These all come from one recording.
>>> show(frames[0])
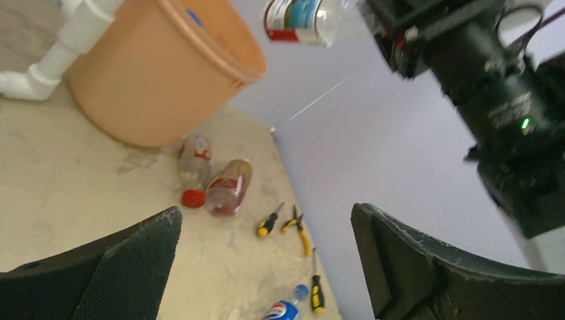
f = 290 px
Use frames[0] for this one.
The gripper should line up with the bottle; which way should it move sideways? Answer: left
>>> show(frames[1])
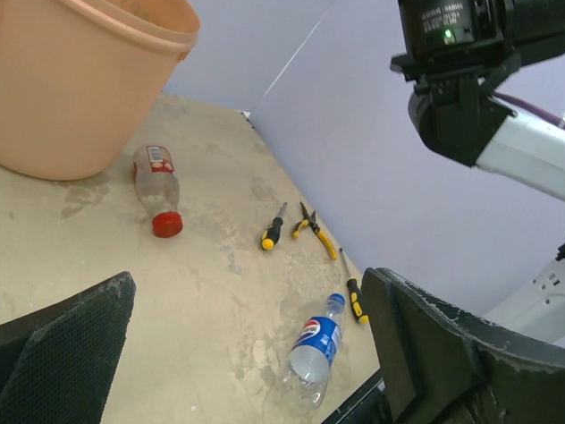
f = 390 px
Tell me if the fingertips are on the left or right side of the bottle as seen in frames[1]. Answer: right
